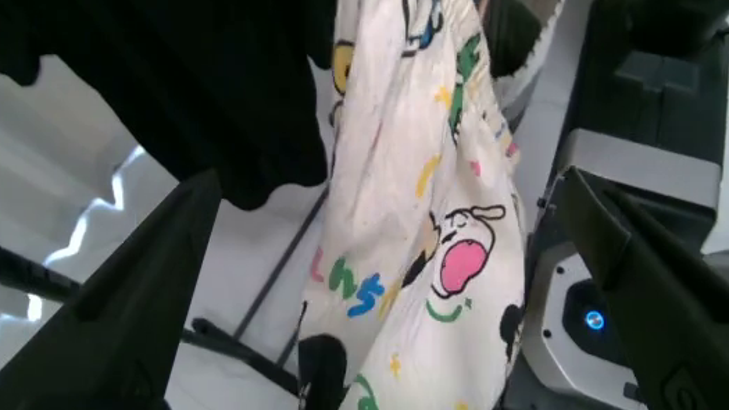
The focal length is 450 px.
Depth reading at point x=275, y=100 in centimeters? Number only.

70.5

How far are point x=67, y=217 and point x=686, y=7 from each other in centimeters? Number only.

150.6

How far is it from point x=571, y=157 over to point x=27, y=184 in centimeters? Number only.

133.7

